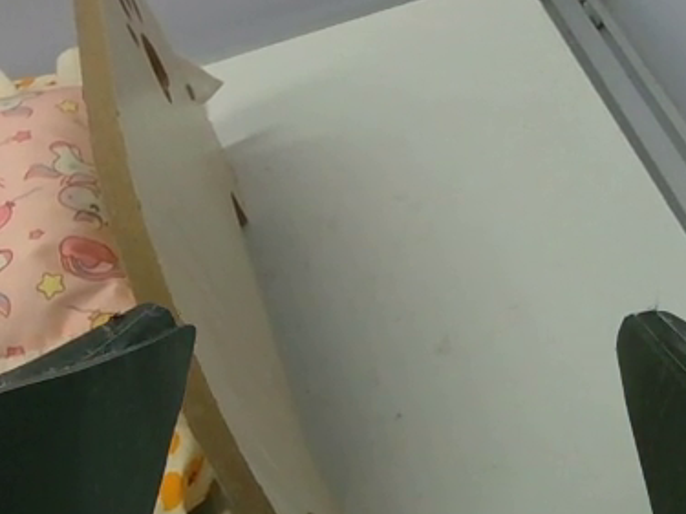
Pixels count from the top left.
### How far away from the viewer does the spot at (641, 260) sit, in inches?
20.3 inches

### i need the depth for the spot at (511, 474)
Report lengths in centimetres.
45.4 centimetres

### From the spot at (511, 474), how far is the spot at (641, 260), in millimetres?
170 millimetres

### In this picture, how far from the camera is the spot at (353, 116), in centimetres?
67.2 centimetres

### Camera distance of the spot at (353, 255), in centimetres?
58.1 centimetres

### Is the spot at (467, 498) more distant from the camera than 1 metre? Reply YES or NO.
NO

